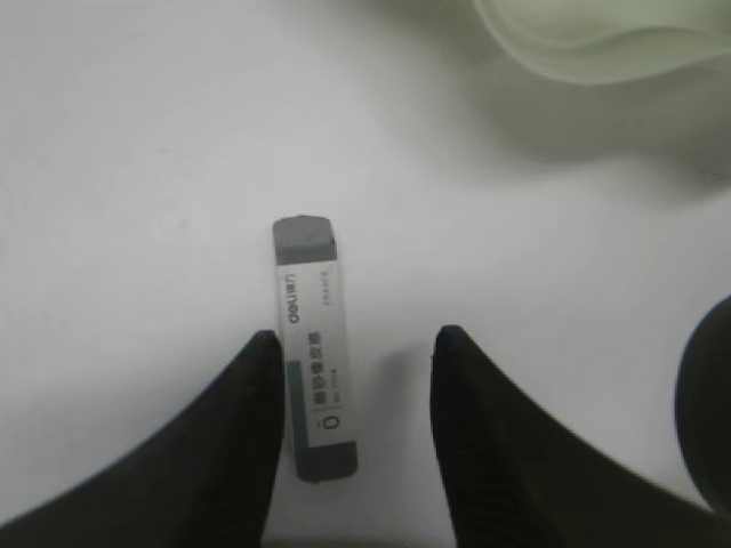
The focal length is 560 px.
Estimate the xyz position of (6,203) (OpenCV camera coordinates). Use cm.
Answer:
(-8.5, -1.2, 13.2)

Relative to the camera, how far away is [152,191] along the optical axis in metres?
0.137

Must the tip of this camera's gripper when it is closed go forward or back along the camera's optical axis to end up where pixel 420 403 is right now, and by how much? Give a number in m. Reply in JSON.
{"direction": "forward", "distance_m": 0.020}

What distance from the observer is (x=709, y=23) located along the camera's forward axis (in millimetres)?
173

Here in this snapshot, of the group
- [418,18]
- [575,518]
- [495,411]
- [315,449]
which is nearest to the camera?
[575,518]

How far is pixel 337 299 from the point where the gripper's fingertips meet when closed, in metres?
0.020

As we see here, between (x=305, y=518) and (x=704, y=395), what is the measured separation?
0.109 metres

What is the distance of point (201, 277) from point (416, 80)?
7.5cm

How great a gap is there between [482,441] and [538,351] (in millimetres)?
68

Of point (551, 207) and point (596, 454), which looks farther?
point (551, 207)

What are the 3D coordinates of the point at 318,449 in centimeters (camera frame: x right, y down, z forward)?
(-1.2, 4.6, 13.1)

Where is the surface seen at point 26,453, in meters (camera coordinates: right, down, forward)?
(-0.077, 0.045, 0.127)

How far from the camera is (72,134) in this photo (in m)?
0.136

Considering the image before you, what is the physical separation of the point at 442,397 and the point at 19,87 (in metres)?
0.122

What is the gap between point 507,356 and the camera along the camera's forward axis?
14.6 centimetres

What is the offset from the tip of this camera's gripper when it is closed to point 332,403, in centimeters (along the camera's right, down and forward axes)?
(-0.7, 1.0, 1.0)

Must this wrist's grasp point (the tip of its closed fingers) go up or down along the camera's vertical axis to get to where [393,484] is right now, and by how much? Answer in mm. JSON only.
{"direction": "down", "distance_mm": 31}

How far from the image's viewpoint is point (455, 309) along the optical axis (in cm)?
14.5

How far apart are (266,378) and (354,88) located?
8.2cm

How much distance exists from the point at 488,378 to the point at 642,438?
0.080 metres

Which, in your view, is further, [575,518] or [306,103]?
[306,103]

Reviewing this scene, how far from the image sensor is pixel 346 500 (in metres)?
0.136

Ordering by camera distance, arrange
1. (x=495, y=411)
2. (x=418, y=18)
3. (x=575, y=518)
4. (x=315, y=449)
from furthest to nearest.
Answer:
(x=418, y=18)
(x=315, y=449)
(x=495, y=411)
(x=575, y=518)

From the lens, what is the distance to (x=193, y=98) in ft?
0.462

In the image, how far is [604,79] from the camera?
15.5 centimetres

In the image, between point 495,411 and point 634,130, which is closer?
point 495,411

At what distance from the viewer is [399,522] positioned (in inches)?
5.42
